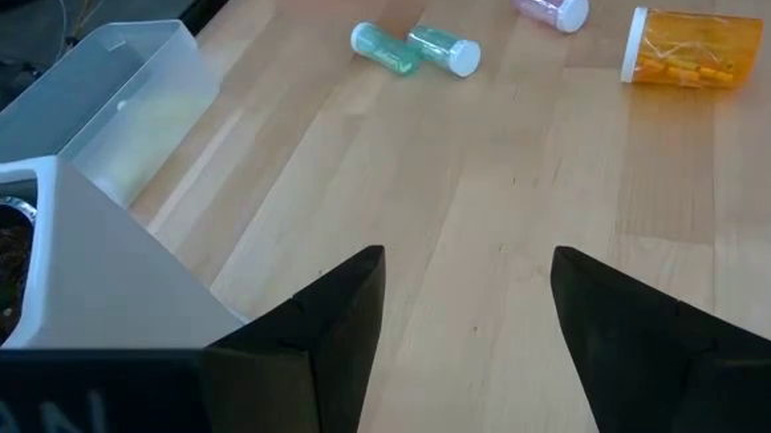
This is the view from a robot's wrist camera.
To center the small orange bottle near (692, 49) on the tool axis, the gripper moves 0.148 metres right and 0.052 metres up.
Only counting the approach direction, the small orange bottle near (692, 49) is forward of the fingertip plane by 0.176 metres.
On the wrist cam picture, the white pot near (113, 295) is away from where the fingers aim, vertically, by 0.023 metres down.
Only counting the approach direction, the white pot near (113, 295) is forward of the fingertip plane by 0.025 metres.
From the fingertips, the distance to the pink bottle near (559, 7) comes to 0.291 metres.
